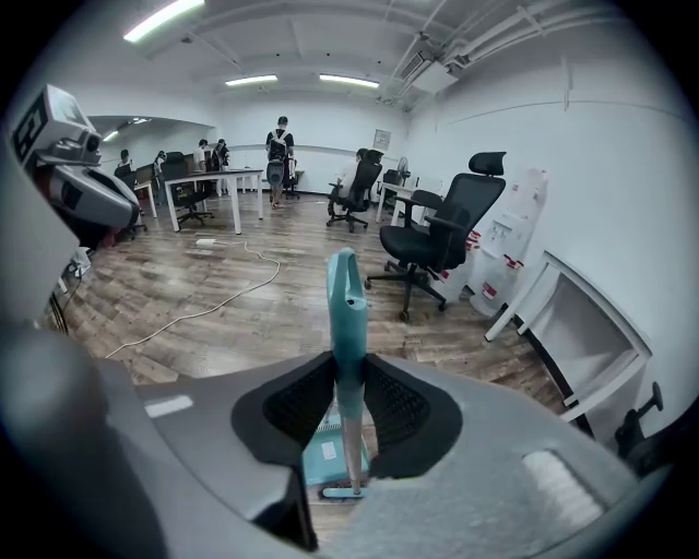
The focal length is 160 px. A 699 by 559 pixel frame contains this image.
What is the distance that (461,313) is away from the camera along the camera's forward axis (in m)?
1.185

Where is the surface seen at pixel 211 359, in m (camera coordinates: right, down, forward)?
(-0.690, 0.416, 0.625)

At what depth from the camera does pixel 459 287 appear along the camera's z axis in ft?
4.015

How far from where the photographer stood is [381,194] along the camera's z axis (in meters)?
2.709

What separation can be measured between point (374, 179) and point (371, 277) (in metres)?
1.515

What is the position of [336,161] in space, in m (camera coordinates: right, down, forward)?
(-0.368, -3.224, 4.051)

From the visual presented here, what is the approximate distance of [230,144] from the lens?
348.3 centimetres

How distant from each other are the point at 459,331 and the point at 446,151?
2.888m

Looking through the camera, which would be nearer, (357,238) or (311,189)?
(357,238)

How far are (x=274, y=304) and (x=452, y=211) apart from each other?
140.6 centimetres

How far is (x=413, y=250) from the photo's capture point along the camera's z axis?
0.906m

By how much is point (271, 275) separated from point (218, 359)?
2.435ft

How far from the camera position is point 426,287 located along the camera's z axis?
1.215m

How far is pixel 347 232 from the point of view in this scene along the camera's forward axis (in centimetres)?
230.1

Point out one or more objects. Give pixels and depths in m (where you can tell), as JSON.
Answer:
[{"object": "dustpan", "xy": [323, 452]}, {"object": "teal broom handle", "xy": [347, 328], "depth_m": 0.095}]

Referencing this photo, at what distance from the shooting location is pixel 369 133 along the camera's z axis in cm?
360.2

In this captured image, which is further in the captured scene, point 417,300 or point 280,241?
point 280,241

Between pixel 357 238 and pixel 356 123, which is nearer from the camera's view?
pixel 357 238
